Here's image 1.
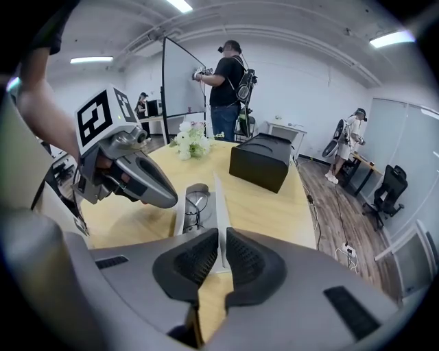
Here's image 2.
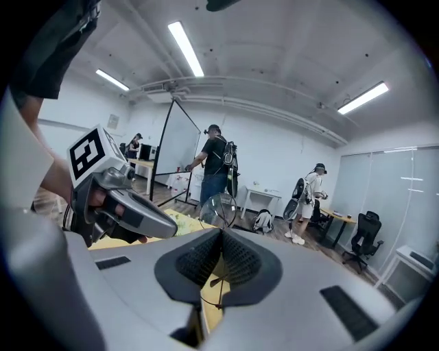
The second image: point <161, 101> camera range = 298.1 centimetres
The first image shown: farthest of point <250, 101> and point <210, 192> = Point <250, 101>
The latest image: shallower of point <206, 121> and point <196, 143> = Point <196, 143>
